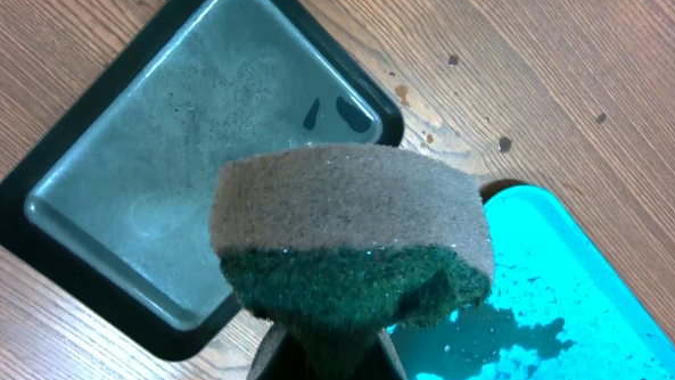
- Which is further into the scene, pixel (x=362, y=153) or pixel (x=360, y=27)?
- pixel (x=360, y=27)
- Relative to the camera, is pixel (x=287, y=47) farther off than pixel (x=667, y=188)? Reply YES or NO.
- NO.
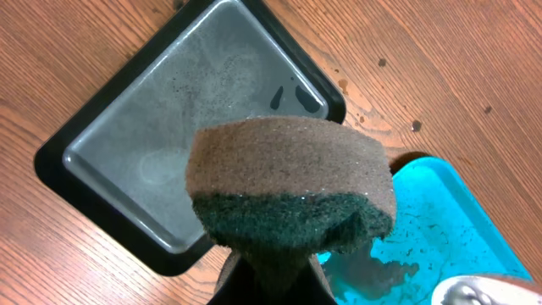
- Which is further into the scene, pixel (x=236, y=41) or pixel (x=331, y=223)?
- pixel (x=236, y=41)
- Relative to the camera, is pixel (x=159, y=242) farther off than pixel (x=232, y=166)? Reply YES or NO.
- YES.
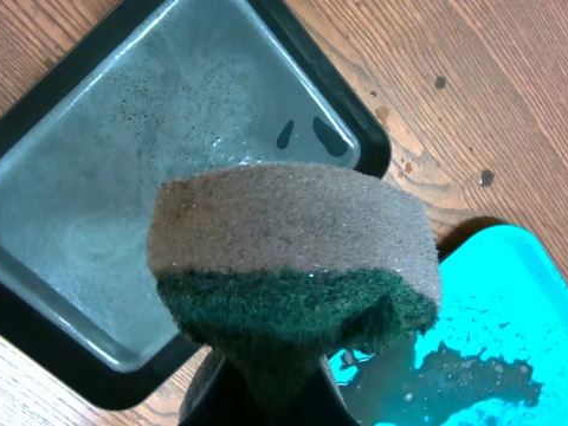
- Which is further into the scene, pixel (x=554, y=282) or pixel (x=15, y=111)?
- pixel (x=554, y=282)
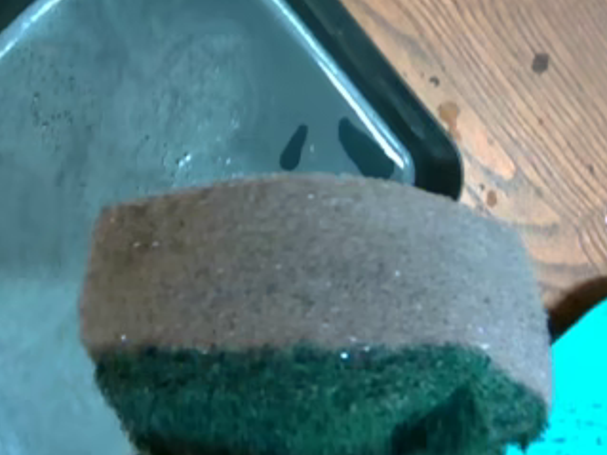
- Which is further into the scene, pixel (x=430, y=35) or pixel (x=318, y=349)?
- pixel (x=430, y=35)
